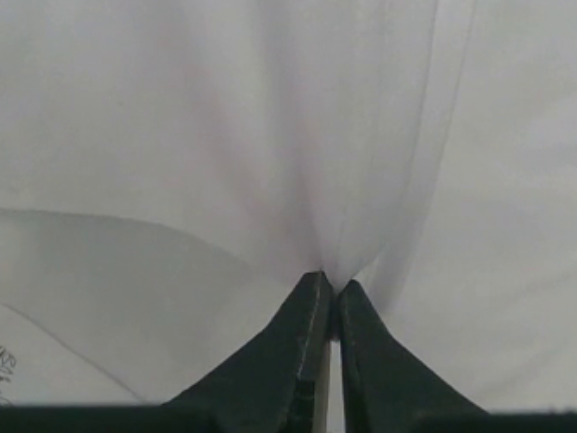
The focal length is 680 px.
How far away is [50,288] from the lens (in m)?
0.193

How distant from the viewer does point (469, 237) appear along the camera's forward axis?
204 mm

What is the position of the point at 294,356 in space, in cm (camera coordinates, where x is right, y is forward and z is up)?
(0.1, 9.6, -2.0)

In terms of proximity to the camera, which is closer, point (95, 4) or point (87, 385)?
point (95, 4)

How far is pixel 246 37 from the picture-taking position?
16.4 cm

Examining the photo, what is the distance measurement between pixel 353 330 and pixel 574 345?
156 millimetres

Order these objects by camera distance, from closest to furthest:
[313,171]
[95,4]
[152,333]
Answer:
[95,4] → [313,171] → [152,333]

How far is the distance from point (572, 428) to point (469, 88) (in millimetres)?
159

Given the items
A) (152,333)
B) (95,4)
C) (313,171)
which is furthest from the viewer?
(152,333)

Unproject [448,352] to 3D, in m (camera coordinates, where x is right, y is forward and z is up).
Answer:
(0.053, 0.222, -0.045)

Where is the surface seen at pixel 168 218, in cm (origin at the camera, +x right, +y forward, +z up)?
(-3.2, 18.6, 0.0)

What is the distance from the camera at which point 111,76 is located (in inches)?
6.60

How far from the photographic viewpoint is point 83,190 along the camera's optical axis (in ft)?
0.590

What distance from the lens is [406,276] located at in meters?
0.207

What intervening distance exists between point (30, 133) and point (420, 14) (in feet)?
0.335

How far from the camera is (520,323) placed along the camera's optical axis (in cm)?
22.2

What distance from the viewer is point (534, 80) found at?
182mm

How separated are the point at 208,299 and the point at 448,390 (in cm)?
12.2

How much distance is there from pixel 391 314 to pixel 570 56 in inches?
3.67

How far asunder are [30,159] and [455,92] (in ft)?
0.367

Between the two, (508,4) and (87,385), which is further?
(87,385)

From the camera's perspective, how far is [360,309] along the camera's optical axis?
0.118 m

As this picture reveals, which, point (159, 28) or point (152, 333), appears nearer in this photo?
point (159, 28)
